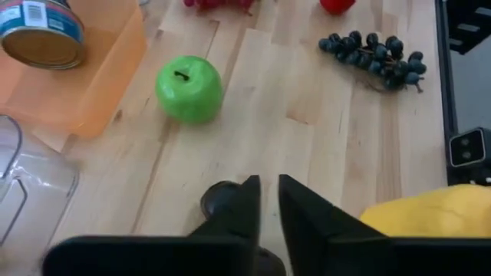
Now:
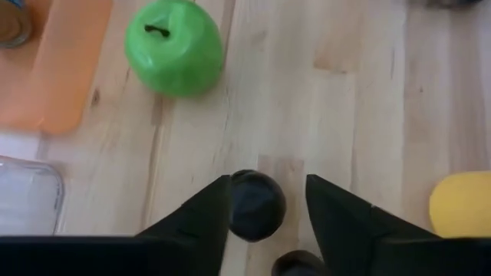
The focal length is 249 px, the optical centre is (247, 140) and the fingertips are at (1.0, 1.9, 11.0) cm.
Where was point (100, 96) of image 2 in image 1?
[122, 115]
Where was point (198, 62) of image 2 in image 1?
[205, 100]
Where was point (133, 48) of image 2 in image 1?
[161, 84]
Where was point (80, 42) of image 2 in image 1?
[119, 75]
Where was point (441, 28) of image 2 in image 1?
[374, 104]
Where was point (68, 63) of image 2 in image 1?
[108, 87]
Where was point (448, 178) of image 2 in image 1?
[373, 207]
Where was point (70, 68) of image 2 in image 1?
[108, 91]
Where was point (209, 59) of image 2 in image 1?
[213, 99]
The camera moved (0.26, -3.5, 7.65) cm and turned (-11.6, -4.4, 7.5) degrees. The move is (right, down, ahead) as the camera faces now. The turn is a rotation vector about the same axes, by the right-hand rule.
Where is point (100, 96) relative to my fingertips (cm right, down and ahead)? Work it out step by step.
Match in image 1: (122, 115)
Lens distortion: small
Without the rotation = (122, 115) rotated by (11.6, 4.4, -7.5) degrees = (136, 80)
Shift in x = 136 - 100 = 36 px
Pixels from centre = 136 - 247 = -111 px
Depth = (focal length · move right - pixels from centre · move ahead) / shift = (249 · 0.26 - (-111) · 7.65) / 36 = (64.74 - (-849.15)) / 36 = 913.89 / 36 = 25.4 cm
Right of the camera ≈ -15.2 cm
Down from the camera ≈ -4.5 cm
From the fingertips = (right, down, depth) - fingertips = (-15.2, -4.5, 25.4) - (1.0, 1.9, 11.0) = (-16.2, -6.4, 14.4) cm
If I closed now, would that point be between the fingertips? no
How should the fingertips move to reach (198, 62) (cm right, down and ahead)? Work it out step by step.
Match in image 1: (205, 100)
Lens distortion: small
Without the rotation = (205, 100) rotated by (11.6, 4.4, -7.5) degrees = (214, 52)
Shift in x = 214 - 198 = 16 px
Pixels from centre = 214 - 247 = -33 px
Depth = (focal length · move right - pixels from centre · move ahead) / shift = (249 · 0.26 - (-33) · 7.65) / 16 = (64.74 - (-252.45)) / 16 = 317.19 / 16 = 19.8 cm
Right of the camera = (x - centre x) · depth / focal length = (198 - 247) · 19.8 / 249 = -3.9 cm
Down from the camera = (y - centre y) · depth / focal length = (62 - 140) · 19.8 / 249 = -6.2 cm
From the fingertips = (right, down, depth) - fingertips = (-3.9, -6.2, 19.8) - (1.0, 1.9, 11.0) = (-4.9, -8.1, 8.8) cm
If I closed now, would that point be between the fingertips? no
